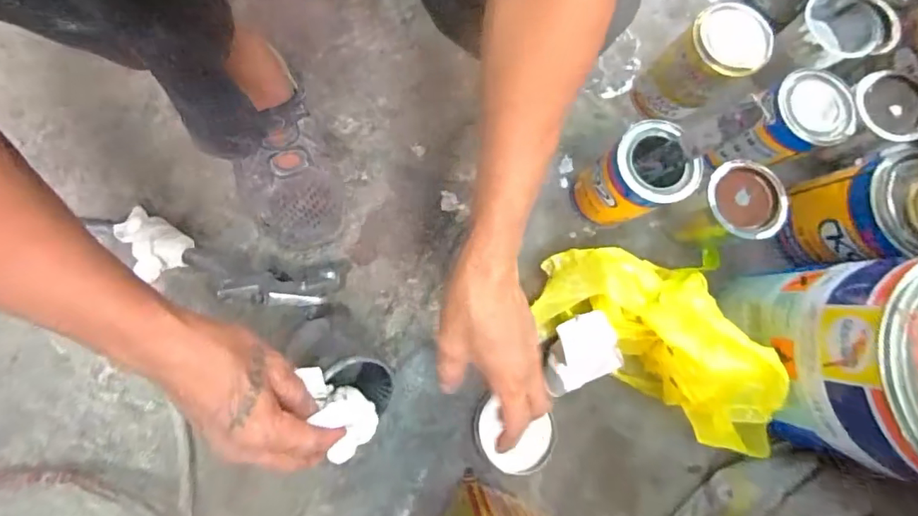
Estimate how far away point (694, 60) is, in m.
0.48
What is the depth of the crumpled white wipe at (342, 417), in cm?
41.6
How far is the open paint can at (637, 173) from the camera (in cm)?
48.5
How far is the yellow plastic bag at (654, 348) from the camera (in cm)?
45.5
